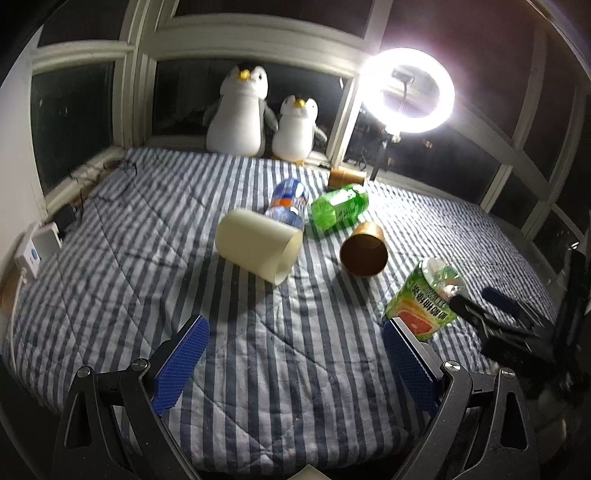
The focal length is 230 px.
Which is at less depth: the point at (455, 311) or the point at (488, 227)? The point at (455, 311)
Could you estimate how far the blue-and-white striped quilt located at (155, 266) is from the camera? About 26.7 cm
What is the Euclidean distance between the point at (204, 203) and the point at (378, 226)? About 31.9 cm
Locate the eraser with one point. The camera can't see the eraser from here.
